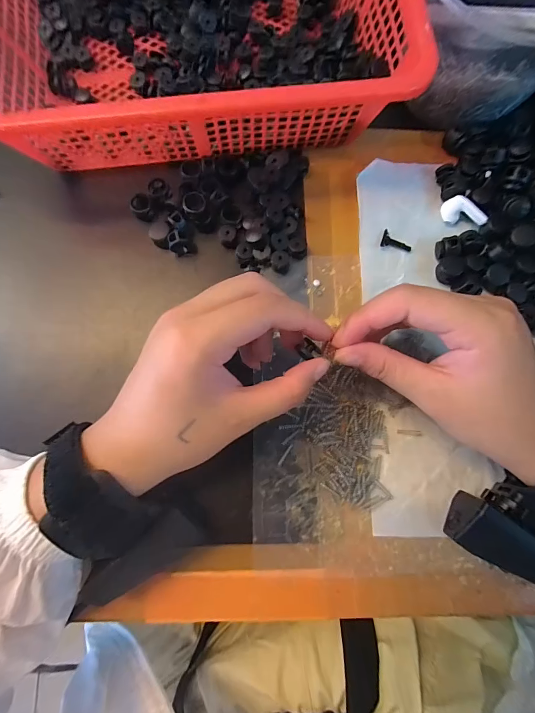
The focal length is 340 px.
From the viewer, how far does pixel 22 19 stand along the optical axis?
0.265 metres

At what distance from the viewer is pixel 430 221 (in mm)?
259

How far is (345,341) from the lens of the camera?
18.2 cm

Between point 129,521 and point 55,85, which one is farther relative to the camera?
point 55,85

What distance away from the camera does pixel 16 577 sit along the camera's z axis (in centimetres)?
16.6

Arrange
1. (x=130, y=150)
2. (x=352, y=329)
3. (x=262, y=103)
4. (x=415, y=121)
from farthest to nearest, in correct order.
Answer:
(x=415, y=121) → (x=130, y=150) → (x=262, y=103) → (x=352, y=329)

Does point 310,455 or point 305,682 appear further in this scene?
point 305,682

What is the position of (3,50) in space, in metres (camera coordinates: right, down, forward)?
(-0.188, -0.217, 0.242)

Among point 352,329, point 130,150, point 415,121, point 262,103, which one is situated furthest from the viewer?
point 415,121

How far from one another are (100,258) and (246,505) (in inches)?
8.27

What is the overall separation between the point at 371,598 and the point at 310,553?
0.154 feet

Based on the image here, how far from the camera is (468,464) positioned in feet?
0.748

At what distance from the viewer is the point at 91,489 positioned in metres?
0.161

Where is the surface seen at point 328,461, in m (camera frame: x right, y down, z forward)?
(0.041, 0.069, 0.226)

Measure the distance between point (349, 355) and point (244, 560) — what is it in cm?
14.9

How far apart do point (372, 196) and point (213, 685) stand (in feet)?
1.430

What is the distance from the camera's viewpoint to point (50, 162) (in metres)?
0.245

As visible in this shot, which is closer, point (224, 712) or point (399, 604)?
point (399, 604)

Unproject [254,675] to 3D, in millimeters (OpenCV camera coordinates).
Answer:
(-11, 279, 298)

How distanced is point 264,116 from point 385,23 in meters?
0.110

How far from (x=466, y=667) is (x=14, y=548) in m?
0.389

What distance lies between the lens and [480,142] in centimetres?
25.7

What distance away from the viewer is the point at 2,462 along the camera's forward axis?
8.20 inches
